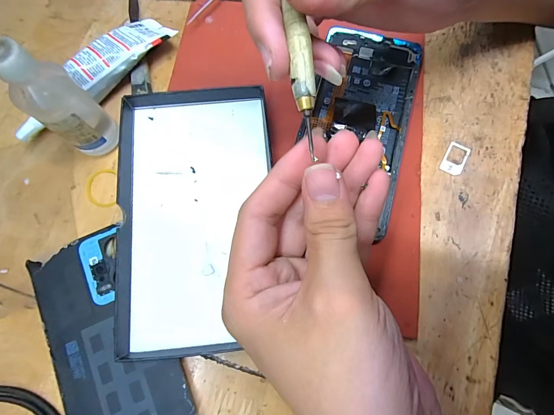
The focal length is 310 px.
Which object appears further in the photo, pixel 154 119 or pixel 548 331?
pixel 548 331

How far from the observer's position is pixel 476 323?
0.666 feet

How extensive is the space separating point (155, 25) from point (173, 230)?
0.584ft

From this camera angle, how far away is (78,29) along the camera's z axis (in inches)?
10.83

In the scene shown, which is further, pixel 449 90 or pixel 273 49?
pixel 449 90

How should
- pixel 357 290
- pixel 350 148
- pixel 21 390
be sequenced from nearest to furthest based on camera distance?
pixel 357 290 < pixel 350 148 < pixel 21 390

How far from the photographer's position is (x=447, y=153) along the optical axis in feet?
0.768

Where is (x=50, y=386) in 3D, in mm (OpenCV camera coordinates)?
(-143, 113, 197)

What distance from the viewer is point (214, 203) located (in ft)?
0.716

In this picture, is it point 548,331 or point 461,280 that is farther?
point 548,331

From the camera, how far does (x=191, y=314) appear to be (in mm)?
199

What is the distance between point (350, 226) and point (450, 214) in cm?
12.8

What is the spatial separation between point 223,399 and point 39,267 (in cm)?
14.9

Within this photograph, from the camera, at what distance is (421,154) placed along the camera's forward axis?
0.229m

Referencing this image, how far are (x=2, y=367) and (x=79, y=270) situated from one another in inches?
3.05

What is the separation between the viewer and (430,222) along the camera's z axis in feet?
0.727

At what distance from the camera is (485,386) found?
19.3cm

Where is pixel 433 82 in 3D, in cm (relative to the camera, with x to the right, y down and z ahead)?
(12.8, -10.2, 25.2)

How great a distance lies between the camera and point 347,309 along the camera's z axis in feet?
0.359

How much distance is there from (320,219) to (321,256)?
0.68 inches

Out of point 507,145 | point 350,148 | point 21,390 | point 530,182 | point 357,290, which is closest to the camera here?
point 357,290

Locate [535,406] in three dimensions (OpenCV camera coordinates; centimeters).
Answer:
(27.6, 21.3, 32.7)

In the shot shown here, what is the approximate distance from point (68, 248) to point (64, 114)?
88 mm
